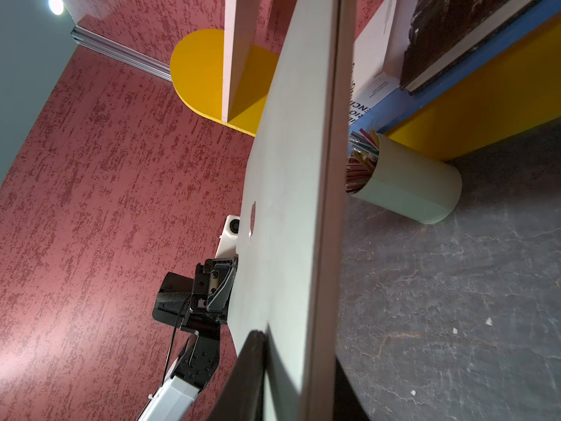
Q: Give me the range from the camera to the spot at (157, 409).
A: 38.8 cm
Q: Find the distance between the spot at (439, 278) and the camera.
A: 37.7 cm
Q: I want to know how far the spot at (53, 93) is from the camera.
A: 72.3 cm
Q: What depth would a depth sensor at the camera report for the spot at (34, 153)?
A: 68.6 cm
